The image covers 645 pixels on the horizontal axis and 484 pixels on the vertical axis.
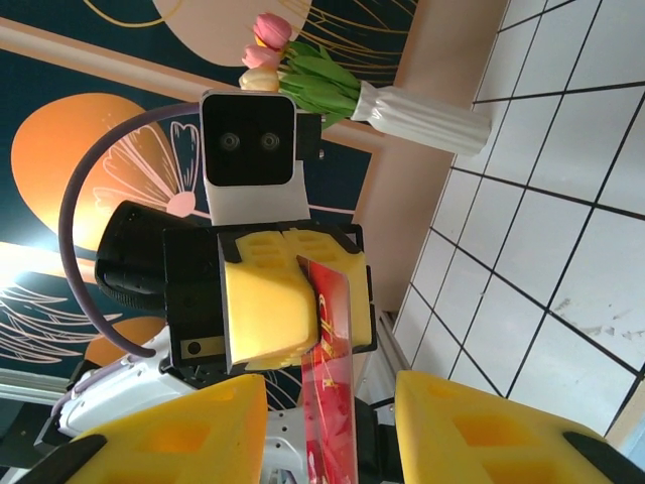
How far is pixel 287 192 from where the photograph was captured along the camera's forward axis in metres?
0.197

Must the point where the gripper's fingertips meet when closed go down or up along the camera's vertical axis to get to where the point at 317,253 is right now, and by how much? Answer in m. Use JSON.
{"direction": "up", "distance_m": 0.032}

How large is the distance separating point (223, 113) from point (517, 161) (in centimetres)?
38.9

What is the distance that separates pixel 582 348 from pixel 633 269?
72 mm

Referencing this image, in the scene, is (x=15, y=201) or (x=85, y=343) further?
(x=85, y=343)

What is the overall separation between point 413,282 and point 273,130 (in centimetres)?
52.5

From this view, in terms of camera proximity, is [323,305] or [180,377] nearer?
[323,305]

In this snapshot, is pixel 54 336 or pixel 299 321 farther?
pixel 54 336

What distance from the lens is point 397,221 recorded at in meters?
0.710

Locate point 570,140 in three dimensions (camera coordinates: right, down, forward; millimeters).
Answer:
(239, -101, 378)

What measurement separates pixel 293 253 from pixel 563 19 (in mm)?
469

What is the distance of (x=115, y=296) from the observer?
0.278 m

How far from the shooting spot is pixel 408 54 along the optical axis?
2.090 ft

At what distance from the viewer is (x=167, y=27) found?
59.7cm

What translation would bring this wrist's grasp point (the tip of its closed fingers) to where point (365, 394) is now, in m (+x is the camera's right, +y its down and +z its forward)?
(0.079, 0.246, 0.657)

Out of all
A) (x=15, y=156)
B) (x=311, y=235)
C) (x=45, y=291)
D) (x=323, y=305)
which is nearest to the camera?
(x=323, y=305)

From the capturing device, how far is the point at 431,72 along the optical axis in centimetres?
64.6

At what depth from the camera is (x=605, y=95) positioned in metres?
0.349

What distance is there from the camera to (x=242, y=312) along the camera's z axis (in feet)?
0.406

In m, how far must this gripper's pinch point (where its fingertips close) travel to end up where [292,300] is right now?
0.031

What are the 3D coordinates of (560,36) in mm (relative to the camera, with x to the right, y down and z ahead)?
(259, -227, 427)

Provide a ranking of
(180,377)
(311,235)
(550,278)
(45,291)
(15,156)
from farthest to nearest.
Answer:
1. (45,291)
2. (15,156)
3. (550,278)
4. (180,377)
5. (311,235)

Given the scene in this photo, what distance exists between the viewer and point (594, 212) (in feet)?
1.088

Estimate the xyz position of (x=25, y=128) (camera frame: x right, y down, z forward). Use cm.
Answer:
(-46.7, -18.5, 62.0)

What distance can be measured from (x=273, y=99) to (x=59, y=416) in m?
0.404

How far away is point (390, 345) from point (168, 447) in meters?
0.643

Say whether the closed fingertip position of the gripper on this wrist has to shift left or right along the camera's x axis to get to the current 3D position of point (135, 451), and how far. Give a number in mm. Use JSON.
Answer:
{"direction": "left", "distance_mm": 31}
